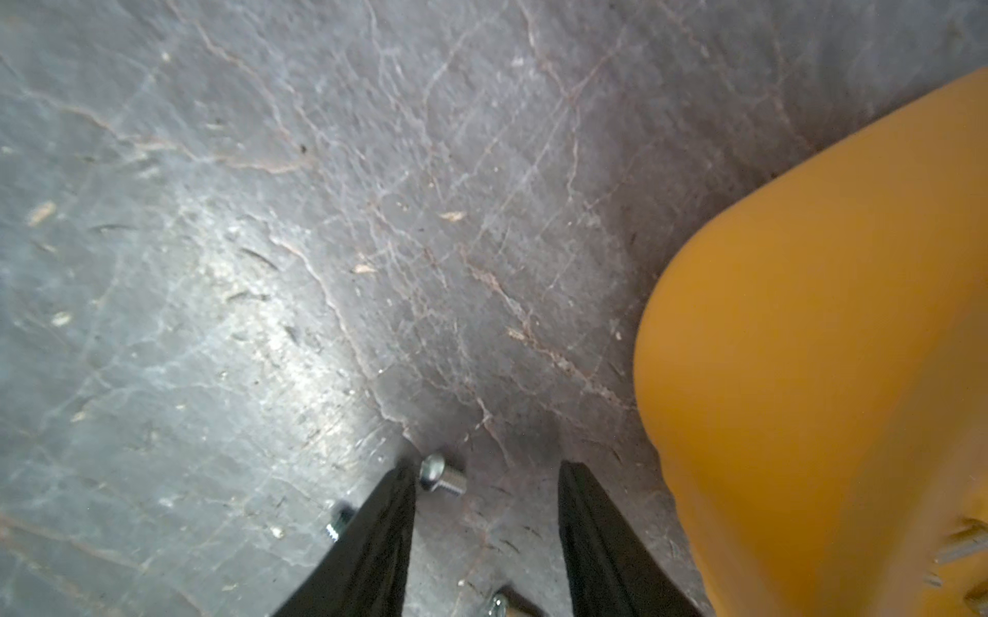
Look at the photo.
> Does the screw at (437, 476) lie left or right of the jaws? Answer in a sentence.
The lateral correction needed for the screw at (437, 476) is to the left.
